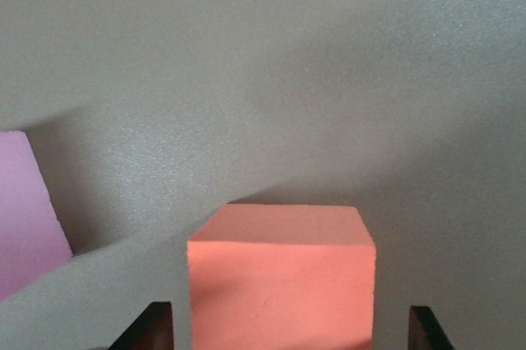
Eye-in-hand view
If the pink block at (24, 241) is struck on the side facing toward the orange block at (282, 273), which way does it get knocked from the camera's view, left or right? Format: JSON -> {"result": "left"}
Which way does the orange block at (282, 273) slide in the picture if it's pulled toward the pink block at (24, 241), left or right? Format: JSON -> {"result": "left"}
